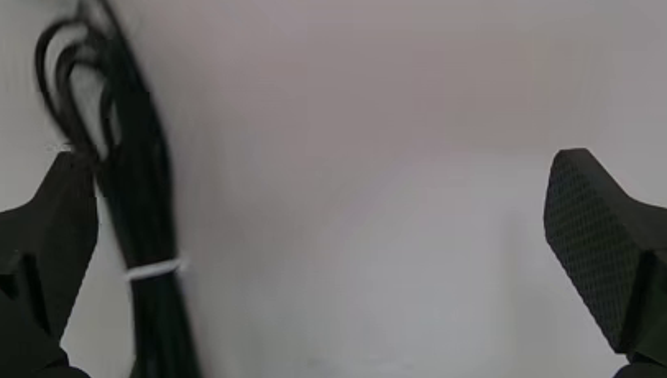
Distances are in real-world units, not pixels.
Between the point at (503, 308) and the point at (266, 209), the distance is 72 mm.
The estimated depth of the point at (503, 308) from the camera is 208 mm.
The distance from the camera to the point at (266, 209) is 206 mm.
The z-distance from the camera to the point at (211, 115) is 203 mm.
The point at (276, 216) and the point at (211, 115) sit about 34 mm from each other.
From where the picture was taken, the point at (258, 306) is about 208 mm away.
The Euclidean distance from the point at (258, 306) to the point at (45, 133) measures 80 mm.
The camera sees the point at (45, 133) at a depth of 204 mm.
